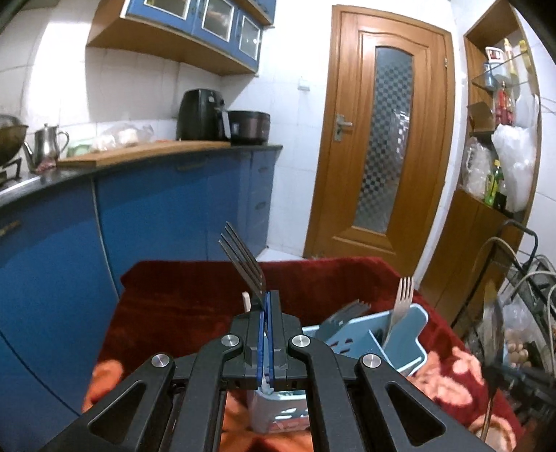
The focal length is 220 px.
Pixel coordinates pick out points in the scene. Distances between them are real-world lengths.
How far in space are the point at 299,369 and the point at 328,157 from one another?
143.7 cm

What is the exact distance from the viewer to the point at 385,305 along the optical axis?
359 millimetres

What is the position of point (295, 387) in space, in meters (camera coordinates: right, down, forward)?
(0.007, 0.054, 0.061)

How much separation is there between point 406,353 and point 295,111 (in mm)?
1454

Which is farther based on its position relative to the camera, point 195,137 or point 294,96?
point 294,96

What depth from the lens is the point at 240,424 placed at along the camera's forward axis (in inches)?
6.65

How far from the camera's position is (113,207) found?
1.476ft

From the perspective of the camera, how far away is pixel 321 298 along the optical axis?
0.38m

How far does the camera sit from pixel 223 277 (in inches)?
15.50

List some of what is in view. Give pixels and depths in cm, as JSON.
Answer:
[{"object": "pale fork", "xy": [400, 309], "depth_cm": 19.0}]

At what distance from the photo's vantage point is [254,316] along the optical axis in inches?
3.64

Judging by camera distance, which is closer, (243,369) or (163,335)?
(243,369)

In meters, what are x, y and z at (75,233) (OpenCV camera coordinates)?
(-0.452, 0.009, 0.348)

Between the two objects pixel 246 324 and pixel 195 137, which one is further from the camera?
pixel 195 137

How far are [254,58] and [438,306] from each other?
1.89 meters

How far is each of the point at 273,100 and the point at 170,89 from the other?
68.1cm

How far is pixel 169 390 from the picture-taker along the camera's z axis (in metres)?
0.05

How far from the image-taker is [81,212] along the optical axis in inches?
14.09
